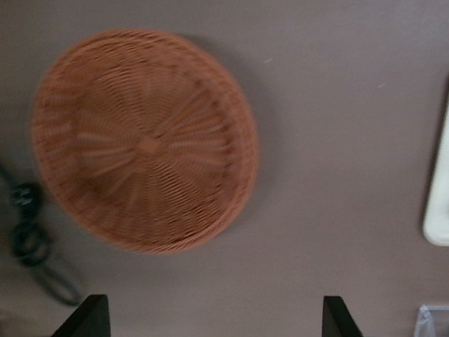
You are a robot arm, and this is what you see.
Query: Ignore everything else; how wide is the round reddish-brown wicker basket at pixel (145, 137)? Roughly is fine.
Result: 12 inches
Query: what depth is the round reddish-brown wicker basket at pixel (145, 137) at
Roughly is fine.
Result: 20 inches
